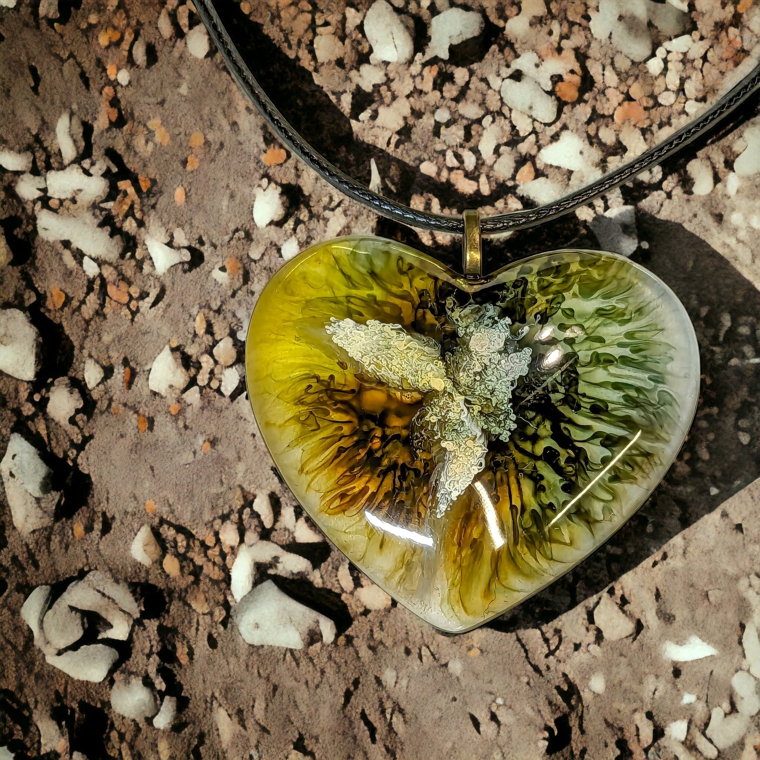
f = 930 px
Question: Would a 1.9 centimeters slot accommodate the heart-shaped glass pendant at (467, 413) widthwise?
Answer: no

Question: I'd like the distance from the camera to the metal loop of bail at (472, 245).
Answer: 9.9 centimeters

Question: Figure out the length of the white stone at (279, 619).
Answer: 1.2 centimeters

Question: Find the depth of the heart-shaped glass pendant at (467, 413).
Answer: 9.5 centimeters

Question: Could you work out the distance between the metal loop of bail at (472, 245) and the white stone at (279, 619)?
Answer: 4.7 centimeters

